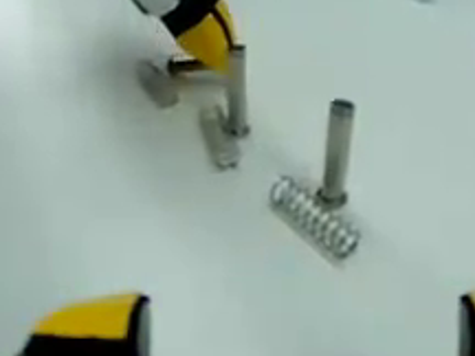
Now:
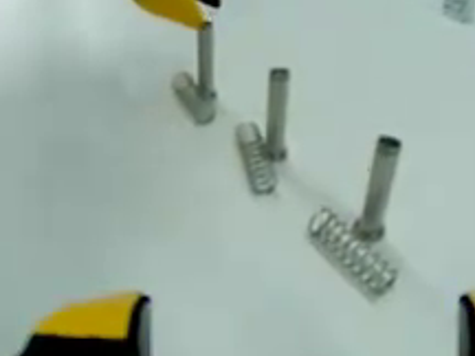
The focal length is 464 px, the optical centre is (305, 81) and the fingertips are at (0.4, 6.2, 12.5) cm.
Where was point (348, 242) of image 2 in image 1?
[310, 209]
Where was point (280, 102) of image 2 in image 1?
[238, 78]
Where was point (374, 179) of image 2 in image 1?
[332, 142]
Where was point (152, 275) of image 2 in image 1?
[141, 268]
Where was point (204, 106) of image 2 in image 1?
[168, 90]
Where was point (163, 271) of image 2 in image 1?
[150, 261]
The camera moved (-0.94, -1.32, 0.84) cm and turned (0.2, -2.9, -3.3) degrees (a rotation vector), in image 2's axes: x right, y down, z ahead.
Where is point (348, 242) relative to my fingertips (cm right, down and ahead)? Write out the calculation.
In image 1: (310, 209)
Lens distortion: too large to triangulate
Depth ≈ 21.1 cm
Right of the camera ≈ 2.0 cm
Down from the camera ≈ 7.7 cm
From the fingertips = (right, down, depth) − fingertips = (2.0, 7.7, 21.1) − (0.4, 6.2, 12.5) = (1.6, 1.5, 8.6) cm
Between the fingers? no
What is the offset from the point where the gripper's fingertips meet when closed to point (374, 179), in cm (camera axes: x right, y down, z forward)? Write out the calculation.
In image 1: (332, 142)
Lens distortion: small
With the camera's turn undone = (332, 142) rotated by (-0.2, 2.9, 3.3) degrees = (352, 146)
Disparity in y = 146 − 179 = -33 px
Pixels from centre = 146 − 81 = 65 px
Depth = (focal length × move down − pixels from centre × move ahead) / disparity = (464 × (-1.32) − 65 × 0.84) / (-33) = (-612.48 − 54.6) / (-33) = -667.08 / (-33) = 20.2 cm
Right of the camera = (x − centre x) × depth / focal length = (374 − 305) × 20.2 / 464 = 3.0 cm
Down from the camera = (y − centre y) × depth / focal length = (179 − 81) × 20.2 / 464 = 4.3 cm
From the fingertips = (right, down, depth) − fingertips = (3.0, 4.3, 20.2) − (0.4, 6.2, 12.5) = (2.6, -1.9, 7.7) cm
Between the fingers? no
